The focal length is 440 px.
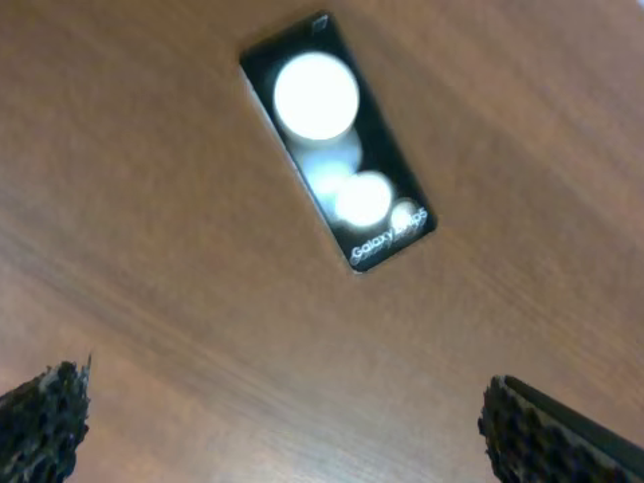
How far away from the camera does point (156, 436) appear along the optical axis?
283 millimetres

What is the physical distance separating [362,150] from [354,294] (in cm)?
10.2

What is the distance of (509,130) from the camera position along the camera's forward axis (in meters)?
0.338

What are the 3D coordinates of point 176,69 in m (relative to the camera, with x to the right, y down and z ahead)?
(-0.097, -0.114, 0.282)

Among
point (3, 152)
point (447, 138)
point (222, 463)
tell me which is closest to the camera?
point (3, 152)

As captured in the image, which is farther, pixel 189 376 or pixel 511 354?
pixel 511 354

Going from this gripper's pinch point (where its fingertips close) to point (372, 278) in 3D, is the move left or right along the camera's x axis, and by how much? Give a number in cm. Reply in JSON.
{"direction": "right", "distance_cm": 4.3}

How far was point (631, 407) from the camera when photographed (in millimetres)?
368

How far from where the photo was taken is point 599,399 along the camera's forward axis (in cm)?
36.1

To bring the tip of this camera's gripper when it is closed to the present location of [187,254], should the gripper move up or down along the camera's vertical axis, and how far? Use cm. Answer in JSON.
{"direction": "up", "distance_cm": 2.6}

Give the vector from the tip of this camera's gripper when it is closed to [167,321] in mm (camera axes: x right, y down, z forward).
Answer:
(-96, 19, 189)

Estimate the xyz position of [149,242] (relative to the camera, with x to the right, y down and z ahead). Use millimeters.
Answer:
(-114, 0, 280)

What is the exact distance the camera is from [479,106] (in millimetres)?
332

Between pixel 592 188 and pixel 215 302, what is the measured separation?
0.997ft

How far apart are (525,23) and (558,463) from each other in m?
0.350

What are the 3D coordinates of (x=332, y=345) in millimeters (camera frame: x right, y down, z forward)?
(7, 74, 310)

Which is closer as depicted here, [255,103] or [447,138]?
[255,103]

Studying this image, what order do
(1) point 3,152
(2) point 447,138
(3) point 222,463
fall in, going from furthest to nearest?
(2) point 447,138
(3) point 222,463
(1) point 3,152

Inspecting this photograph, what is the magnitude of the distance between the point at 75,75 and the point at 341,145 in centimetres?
17.9

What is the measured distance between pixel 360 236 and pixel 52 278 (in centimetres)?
20.6

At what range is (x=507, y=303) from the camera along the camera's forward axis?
0.341 meters

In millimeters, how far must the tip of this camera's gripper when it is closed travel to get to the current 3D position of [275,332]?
209

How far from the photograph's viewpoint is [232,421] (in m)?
0.294

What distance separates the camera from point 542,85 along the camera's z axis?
0.343 meters

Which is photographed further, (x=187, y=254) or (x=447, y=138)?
(x=447, y=138)

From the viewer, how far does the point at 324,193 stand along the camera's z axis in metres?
0.303

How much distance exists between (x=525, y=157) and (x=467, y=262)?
92 mm
